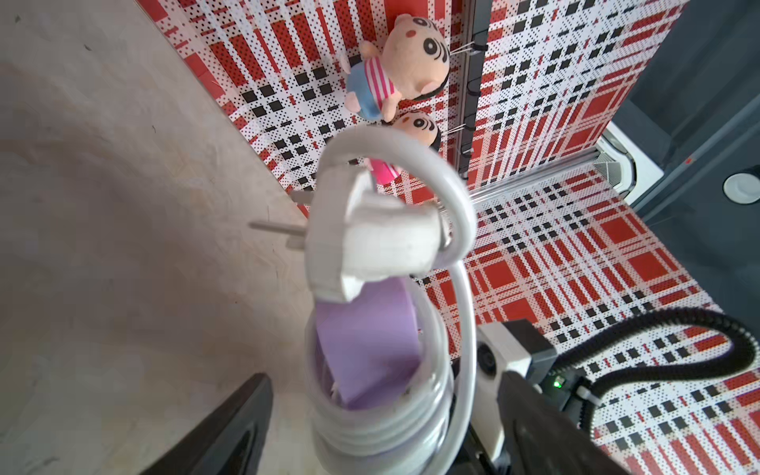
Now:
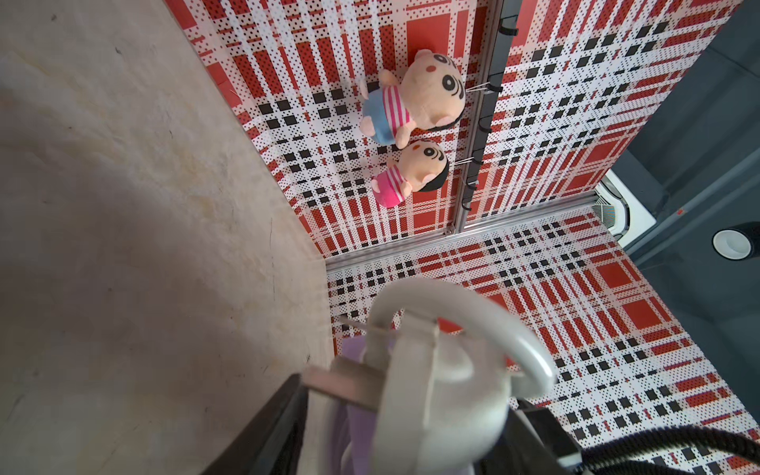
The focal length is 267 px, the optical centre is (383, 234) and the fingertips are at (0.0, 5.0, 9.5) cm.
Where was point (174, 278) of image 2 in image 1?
[173, 268]
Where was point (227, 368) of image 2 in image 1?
[236, 350]
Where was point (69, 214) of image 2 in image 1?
[61, 212]
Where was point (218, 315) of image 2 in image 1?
[221, 301]
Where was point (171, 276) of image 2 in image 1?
[170, 266]
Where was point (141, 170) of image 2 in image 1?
[128, 166]
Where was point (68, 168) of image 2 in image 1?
[54, 167]
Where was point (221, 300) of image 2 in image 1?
[223, 287]
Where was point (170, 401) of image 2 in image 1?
[181, 381]
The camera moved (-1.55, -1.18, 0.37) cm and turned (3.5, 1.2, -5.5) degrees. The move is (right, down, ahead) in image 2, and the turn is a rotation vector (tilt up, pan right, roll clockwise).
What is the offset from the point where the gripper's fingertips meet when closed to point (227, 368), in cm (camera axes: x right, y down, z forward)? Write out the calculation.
Same point in image 1: (236, 350)
Lens distortion: small, but non-square pixels can throw off triangulation
Depth ≈ 27.8 cm
Right of the camera ≈ -16.4 cm
Down from the camera ≈ 13.1 cm
Offset = (right, down, depth) - fingertips = (-16.4, 13.1, 27.8) - (0.0, 5.0, 9.5) = (-16.4, 8.1, 18.3) cm
Between the fingers? no
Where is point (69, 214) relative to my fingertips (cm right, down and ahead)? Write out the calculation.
Same point in image 1: (61, 212)
Lens distortion: small
Corrected for the turn = (61, 212) rotated by (-3.5, -1.2, 5.5) degrees = (52, 196)
Disparity in y = 196 - 214 = -18 px
Pixels from centre = 196 - 234 = -38 px
Depth = (focal length · move down - pixels from centre · move ahead) / disparity = (267 · (-1.18) - (-38) · 0.37) / (-18) = (-315.06 - (-14.06)) / (-18) = -301 / (-18) = 16.7 cm
Right of the camera = (x - centre x) · depth / focal length = (69 - 383) · 16.7 / 267 = -19.6 cm
Down from the camera = (y - centre y) · depth / focal length = (214 - 234) · 16.7 / 267 = -1.3 cm
Offset = (right, down, depth) - fingertips = (-19.6, -1.3, 16.7) - (0.0, 5.0, 9.5) = (-19.6, -6.3, 7.2) cm
Between the fingers? no
